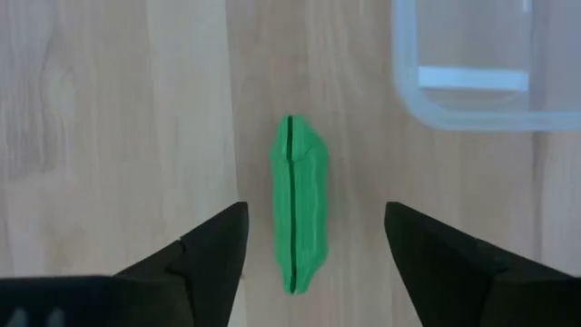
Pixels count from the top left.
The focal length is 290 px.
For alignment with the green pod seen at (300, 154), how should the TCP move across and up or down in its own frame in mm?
7 millimetres left, 9 millimetres up
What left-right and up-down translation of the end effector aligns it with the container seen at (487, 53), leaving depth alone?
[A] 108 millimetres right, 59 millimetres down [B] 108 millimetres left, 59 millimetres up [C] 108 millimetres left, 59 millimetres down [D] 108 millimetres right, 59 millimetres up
[D]
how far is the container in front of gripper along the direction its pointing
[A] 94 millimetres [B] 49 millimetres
[A]
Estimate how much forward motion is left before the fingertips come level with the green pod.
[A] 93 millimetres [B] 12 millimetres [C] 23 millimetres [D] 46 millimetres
[D]
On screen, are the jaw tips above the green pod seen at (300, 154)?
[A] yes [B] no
[B]
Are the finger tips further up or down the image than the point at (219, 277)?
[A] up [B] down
[A]
